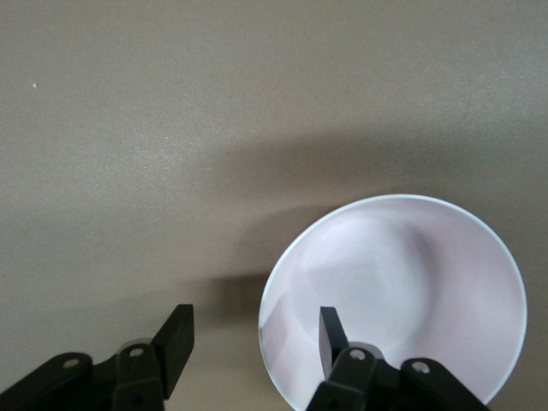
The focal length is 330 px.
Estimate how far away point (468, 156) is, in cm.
17.6
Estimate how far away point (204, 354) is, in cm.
18.7
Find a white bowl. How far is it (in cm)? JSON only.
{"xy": [421, 282], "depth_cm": 18.2}
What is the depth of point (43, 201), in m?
0.176
